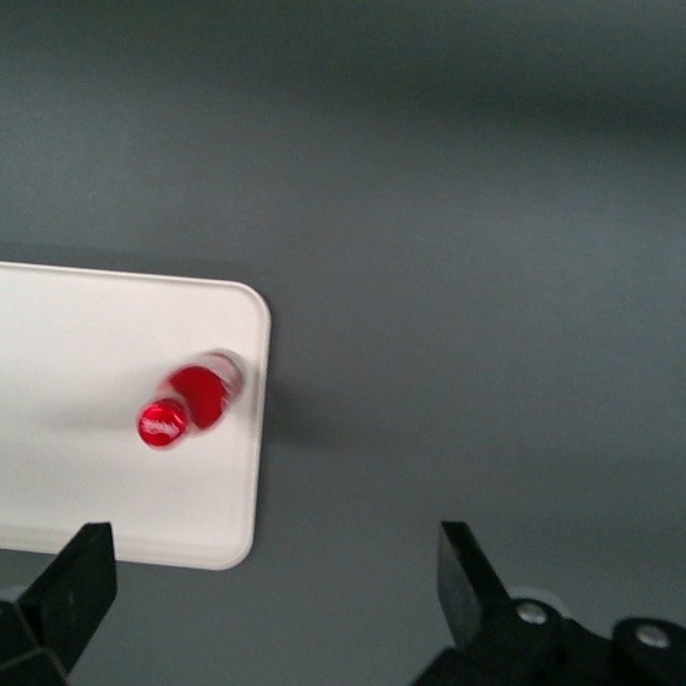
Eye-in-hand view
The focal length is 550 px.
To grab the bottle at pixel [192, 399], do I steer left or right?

left

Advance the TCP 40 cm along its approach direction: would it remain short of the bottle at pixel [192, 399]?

nope

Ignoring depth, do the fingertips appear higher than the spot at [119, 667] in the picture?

yep

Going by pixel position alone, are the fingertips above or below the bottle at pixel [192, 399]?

below

